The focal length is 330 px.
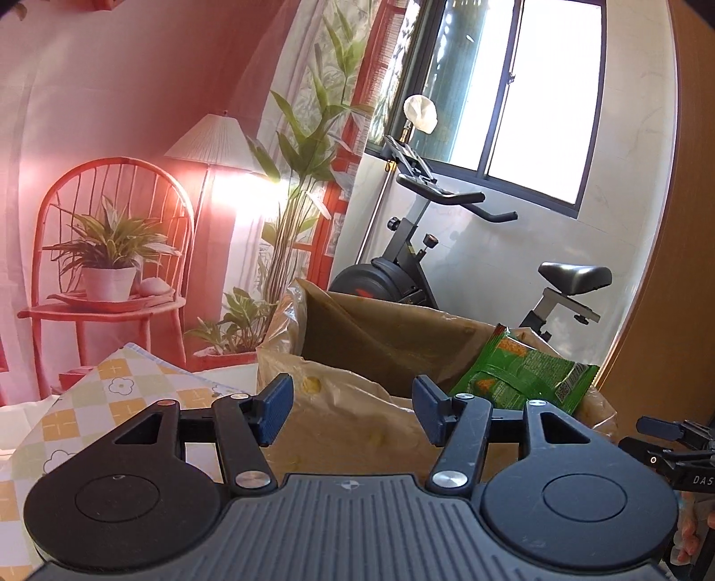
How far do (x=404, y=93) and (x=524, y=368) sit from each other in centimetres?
172.9

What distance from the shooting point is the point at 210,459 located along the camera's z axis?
1.129 feet

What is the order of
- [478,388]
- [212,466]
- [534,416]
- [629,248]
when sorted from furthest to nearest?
[629,248], [212,466], [478,388], [534,416]

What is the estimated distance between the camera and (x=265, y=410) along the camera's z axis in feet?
0.336

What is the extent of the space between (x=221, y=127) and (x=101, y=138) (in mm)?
287

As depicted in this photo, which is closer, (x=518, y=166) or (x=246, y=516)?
(x=246, y=516)

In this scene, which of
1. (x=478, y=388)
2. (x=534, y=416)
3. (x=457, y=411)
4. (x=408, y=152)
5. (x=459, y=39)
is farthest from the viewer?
(x=459, y=39)

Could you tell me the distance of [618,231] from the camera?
34.98 inches

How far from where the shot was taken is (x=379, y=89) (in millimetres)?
913

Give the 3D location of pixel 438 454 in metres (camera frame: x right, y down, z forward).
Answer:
(0.054, 0.095, 0.189)

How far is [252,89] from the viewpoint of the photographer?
26.12 inches

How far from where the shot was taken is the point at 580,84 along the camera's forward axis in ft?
3.189

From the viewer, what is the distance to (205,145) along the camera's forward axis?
65.7cm

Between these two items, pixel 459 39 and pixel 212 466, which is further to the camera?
pixel 459 39

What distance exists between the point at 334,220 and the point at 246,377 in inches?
22.54

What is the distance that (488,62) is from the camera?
4.205 ft

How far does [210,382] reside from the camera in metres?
0.505

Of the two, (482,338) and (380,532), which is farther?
(482,338)

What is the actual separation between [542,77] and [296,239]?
1363mm

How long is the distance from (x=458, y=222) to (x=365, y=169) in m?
0.486

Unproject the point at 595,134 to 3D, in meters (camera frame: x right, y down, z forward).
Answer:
(1.011, -0.695, 0.978)

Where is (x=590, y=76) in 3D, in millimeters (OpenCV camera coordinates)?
(1052, -988, 919)

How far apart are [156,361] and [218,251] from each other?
0.395 m
